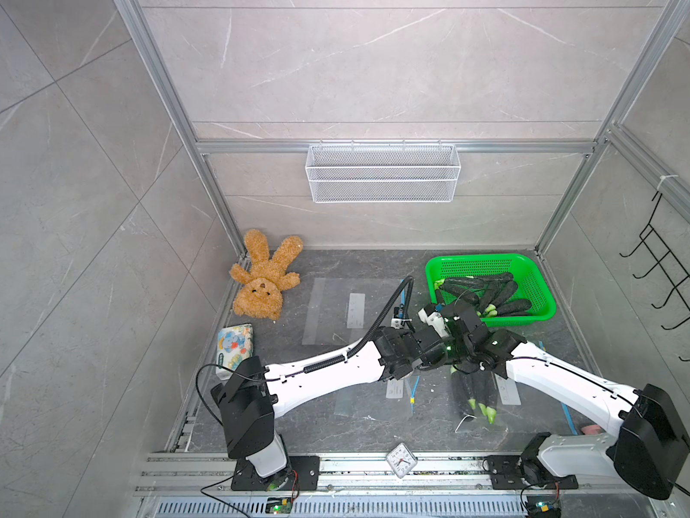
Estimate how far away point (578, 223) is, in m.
1.07
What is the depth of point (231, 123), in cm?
89.9
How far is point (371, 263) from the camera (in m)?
1.19
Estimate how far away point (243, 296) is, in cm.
98.4
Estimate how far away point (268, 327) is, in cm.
101.2
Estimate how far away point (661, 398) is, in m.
0.43
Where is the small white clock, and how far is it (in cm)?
(402, 460), 75.4 cm
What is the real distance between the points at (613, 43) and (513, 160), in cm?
33.8
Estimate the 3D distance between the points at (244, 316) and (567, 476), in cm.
93.1
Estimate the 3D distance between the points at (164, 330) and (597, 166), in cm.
133.5
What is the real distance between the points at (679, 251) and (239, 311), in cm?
116.6
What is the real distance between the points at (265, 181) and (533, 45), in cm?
83.4
